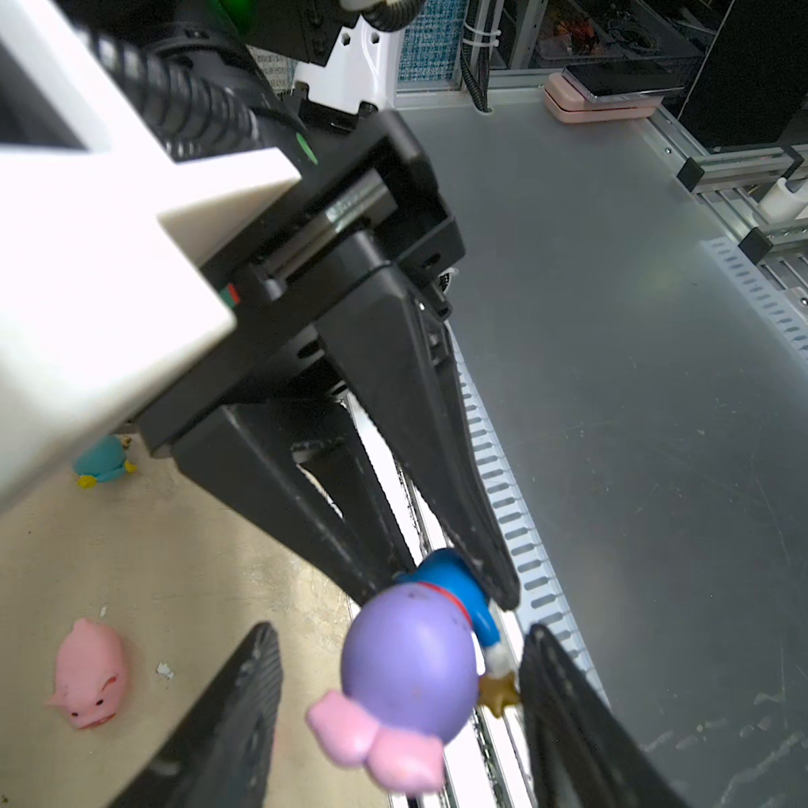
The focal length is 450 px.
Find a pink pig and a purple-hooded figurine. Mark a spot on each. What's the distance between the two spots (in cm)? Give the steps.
Pink pig: pixel (88, 663), depth ≈ 24.0 cm
Purple-hooded figurine: pixel (384, 725), depth ≈ 8.2 cm
Difference across the image ≈ 18.2 cm
Depth difference = 24.0 - 8.2 = 15.8 cm
Straight-line distance = √(difference across the image² + depth difference²) = √(18.2² + 15.8²) = 24.1 cm
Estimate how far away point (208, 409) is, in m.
0.10
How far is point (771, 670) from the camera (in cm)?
30.4
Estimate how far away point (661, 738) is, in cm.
27.7
